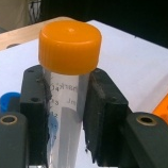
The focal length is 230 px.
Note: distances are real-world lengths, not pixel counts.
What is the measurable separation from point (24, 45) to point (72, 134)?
0.39 m

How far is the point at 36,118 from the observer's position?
0.08 meters

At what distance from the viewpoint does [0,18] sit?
2018 mm

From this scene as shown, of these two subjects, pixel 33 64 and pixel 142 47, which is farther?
pixel 142 47

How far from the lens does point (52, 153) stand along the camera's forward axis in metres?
0.10

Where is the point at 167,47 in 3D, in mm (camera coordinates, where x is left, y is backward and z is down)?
(-382, -1177, -173)

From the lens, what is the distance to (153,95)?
1.287 ft

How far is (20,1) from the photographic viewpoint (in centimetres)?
176.9

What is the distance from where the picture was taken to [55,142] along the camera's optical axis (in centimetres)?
9.7

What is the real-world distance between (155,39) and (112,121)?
1191mm

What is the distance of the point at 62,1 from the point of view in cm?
144.3

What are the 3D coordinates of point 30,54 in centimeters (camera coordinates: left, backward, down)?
(10.3, -43.2, -5.6)

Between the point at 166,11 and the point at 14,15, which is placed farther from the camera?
the point at 14,15

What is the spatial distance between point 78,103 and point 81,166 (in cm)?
18.1

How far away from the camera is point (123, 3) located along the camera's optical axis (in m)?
1.26

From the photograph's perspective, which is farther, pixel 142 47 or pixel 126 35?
pixel 126 35

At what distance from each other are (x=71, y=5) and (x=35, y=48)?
1.09 meters
